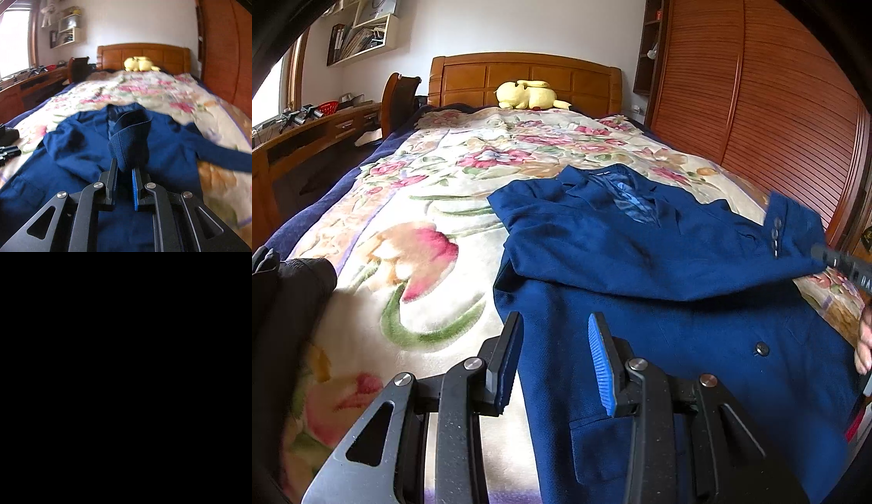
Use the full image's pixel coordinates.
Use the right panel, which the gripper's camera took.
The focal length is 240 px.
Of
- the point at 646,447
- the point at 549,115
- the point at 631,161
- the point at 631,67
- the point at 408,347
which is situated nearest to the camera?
the point at 646,447

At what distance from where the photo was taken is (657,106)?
1.280 m

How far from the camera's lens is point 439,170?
487 millimetres

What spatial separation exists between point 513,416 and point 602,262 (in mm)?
165

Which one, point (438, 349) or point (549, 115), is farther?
point (549, 115)

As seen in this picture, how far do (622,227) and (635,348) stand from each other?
0.569 ft

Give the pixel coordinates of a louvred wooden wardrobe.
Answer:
(756, 116)

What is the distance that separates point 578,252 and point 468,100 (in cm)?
162.1

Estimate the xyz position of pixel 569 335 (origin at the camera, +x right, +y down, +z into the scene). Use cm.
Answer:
(1.0, 5.9, 18.0)

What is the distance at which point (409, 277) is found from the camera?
0.221 metres

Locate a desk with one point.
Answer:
(310, 131)

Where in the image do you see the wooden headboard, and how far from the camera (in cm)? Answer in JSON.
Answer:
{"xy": [474, 78], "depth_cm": 121.7}

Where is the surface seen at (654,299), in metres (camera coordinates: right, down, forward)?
(0.099, 0.040, 0.224)

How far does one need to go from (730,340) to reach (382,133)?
1298 millimetres

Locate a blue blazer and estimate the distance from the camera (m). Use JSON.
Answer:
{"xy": [640, 279], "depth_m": 0.228}

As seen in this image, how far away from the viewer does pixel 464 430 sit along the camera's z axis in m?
0.046

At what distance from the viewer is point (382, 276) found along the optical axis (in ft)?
0.707

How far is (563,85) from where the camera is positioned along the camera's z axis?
1.382 m

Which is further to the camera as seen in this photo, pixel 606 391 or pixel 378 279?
pixel 378 279

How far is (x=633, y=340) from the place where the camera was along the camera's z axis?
184 mm

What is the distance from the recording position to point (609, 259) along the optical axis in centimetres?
24.3
